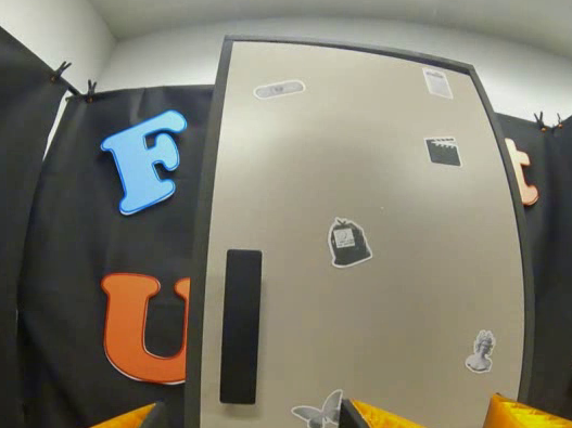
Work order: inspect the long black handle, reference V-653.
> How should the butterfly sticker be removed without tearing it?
Peel slowly from one edge.
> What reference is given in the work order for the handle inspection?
The reference given is V-653.
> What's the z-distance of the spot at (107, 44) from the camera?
167 cm
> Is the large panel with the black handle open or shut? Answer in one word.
Shut
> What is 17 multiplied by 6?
17 multiplied by 6 is 102.
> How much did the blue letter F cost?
Can't tell from the photo.
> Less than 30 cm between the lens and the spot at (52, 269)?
no
